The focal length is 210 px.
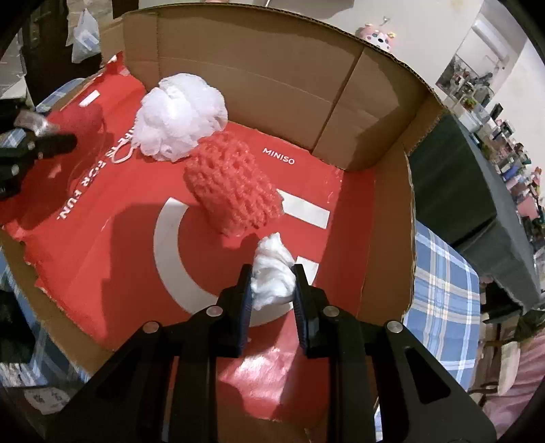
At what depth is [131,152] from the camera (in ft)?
0.572

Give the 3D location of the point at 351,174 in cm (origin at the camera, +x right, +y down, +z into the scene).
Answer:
(9.1, -4.9, 22.1)

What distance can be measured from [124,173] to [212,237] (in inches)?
4.45

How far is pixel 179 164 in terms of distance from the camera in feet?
0.598

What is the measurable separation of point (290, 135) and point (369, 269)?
0.517 ft

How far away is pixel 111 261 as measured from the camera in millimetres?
129

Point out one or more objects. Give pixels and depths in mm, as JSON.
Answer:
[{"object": "red knit", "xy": [235, 190], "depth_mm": 133}, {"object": "white wad", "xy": [274, 274], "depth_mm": 103}]

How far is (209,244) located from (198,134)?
92 millimetres

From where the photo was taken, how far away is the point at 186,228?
0.157 meters

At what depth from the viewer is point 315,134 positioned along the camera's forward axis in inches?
8.01

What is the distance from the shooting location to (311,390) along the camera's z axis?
11.2 centimetres

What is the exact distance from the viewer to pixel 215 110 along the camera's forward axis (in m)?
0.162

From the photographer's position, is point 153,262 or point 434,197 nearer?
point 153,262

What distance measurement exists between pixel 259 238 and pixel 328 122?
0.421ft

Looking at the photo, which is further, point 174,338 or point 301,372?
point 301,372

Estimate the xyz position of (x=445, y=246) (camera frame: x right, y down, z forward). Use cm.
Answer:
(25.2, 4.2, 22.4)

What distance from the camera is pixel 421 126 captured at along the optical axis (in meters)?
0.129

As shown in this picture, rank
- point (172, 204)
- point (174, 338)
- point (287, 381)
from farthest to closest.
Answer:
point (172, 204), point (287, 381), point (174, 338)
